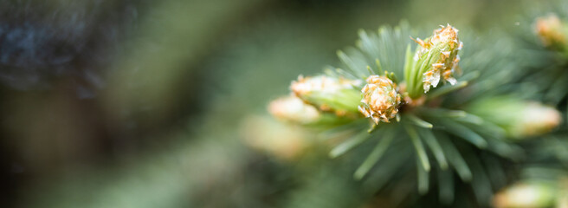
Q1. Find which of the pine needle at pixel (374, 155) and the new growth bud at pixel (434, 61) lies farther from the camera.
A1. the pine needle

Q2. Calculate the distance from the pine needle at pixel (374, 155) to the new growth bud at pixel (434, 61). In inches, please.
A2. 1.7 inches

